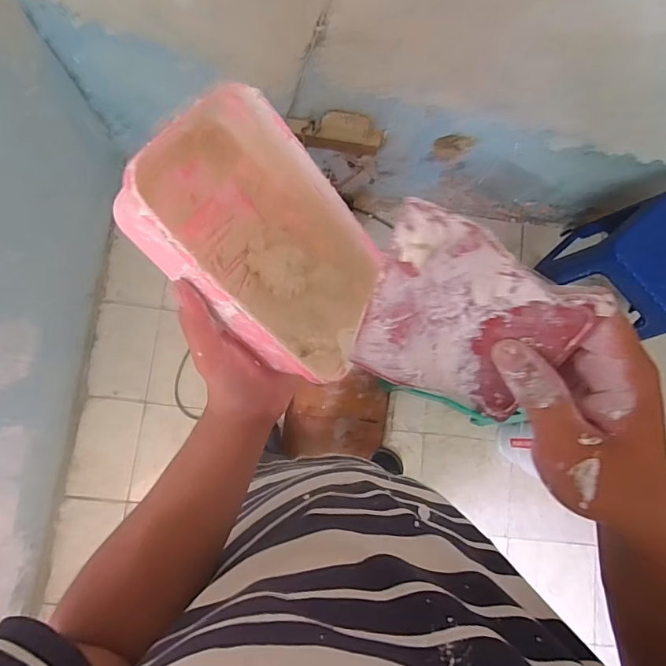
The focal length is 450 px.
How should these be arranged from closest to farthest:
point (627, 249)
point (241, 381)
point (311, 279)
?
point (241, 381), point (311, 279), point (627, 249)

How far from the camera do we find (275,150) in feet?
0.980

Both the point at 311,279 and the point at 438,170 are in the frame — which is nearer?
the point at 311,279

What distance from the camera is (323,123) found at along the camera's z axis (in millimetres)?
1158

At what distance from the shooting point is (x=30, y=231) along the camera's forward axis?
102.0 centimetres

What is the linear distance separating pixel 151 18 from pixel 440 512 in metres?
1.094

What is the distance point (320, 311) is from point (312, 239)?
0.189ft

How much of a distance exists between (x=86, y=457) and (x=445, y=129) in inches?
55.32

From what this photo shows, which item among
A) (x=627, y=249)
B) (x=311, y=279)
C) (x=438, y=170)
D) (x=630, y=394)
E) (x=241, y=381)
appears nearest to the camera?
(x=630, y=394)

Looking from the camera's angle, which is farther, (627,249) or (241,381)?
(627,249)

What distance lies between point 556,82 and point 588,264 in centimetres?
50.9

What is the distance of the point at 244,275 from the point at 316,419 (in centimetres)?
113.4

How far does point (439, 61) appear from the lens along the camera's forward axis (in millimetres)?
943

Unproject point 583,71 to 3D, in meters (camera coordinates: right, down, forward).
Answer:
(0.516, -0.538, 0.920)

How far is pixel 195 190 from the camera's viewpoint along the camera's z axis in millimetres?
323

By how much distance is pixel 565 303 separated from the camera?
209mm

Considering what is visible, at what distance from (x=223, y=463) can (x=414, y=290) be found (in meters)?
0.205

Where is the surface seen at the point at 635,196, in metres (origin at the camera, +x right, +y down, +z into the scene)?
(0.907, -0.409, 1.340)

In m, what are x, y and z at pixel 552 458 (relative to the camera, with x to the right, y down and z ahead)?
(0.109, 0.062, 0.222)

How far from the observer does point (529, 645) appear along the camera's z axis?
24.4 cm

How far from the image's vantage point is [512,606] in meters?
0.273

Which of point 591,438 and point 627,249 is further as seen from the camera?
point 627,249

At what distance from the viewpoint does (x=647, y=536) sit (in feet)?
0.888
